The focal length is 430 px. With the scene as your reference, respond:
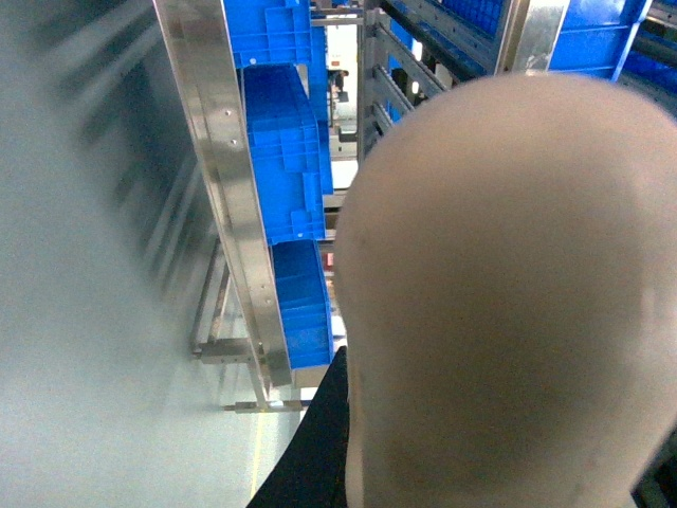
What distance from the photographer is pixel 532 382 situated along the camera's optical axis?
0.057 metres

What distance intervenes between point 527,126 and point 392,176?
18mm

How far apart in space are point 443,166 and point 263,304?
106.4 cm

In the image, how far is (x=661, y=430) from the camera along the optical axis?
0.204 feet

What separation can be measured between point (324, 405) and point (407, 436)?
0.024 meters

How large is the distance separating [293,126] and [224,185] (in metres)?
0.183

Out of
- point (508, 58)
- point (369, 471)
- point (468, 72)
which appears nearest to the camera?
point (369, 471)

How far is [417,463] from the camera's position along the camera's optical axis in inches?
2.57

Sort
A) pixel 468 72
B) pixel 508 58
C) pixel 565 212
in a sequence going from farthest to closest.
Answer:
pixel 468 72
pixel 508 58
pixel 565 212

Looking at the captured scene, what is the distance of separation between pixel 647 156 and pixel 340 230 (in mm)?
43

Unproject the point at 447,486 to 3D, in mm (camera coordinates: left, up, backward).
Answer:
(-15, -34, -65)

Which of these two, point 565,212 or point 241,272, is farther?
point 241,272

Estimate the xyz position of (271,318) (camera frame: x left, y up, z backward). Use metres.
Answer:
(0.209, -0.143, -1.130)

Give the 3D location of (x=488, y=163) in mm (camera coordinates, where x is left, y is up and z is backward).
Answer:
(-18, 13, -54)

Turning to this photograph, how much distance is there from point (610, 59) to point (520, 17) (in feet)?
0.710

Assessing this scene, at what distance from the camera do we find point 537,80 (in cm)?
6.1

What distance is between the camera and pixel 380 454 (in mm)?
70

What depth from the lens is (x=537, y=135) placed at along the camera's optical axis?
5.4 cm

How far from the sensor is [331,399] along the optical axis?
0.085 metres

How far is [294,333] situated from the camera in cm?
124.9

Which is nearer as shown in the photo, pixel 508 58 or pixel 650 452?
pixel 650 452

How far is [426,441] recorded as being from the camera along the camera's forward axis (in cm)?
6.4

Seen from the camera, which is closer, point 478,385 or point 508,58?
point 478,385
